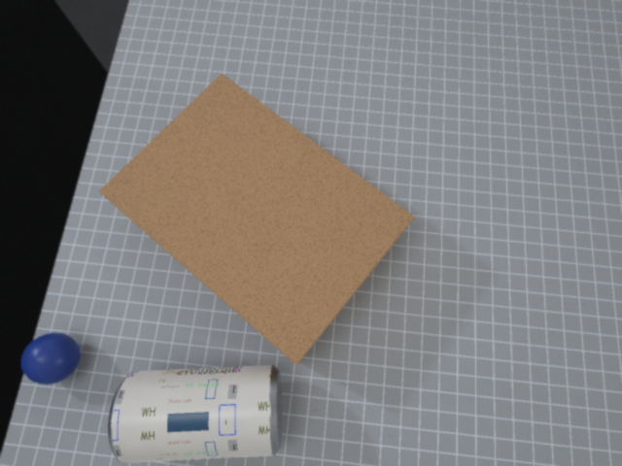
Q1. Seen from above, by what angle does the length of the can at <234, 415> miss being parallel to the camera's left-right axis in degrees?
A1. 3°

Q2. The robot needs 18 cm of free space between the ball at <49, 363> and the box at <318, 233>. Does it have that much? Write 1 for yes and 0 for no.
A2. 0

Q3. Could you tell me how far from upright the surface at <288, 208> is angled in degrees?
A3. 90°

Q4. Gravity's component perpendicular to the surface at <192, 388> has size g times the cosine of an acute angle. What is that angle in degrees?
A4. 37°

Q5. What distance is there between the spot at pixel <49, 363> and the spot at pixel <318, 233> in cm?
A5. 24 cm

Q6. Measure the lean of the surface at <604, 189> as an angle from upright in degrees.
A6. 90°

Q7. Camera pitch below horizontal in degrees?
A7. 74°

